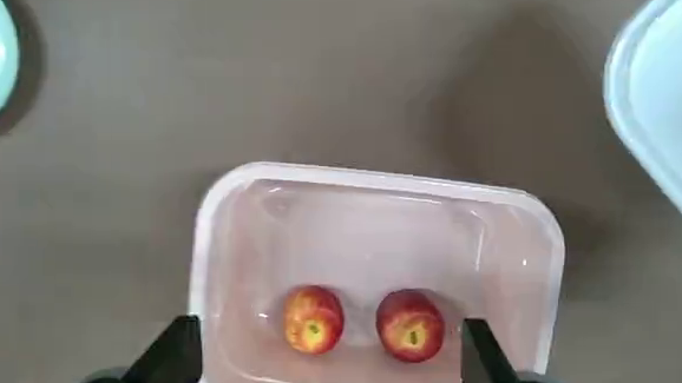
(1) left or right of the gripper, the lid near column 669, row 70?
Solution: Right.
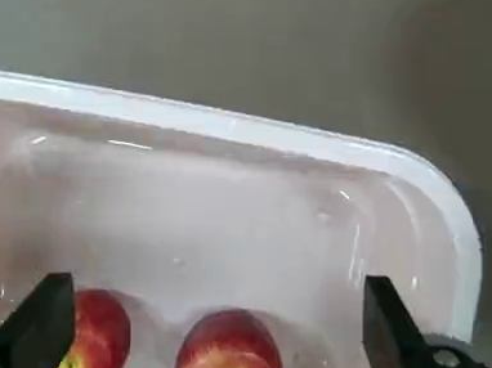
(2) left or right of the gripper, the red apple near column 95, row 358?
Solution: Left.
